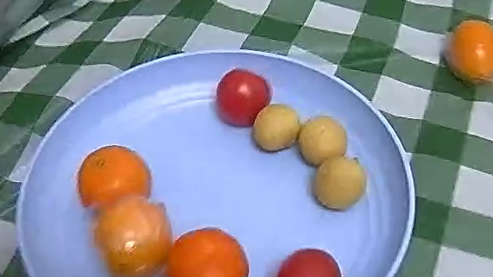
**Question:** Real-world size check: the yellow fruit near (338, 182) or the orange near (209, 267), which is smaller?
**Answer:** the yellow fruit

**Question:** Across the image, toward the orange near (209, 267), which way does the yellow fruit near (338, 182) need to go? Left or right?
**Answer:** left

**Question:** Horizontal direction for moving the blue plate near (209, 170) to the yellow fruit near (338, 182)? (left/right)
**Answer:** right

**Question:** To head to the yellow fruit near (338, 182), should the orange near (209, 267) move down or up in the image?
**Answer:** up

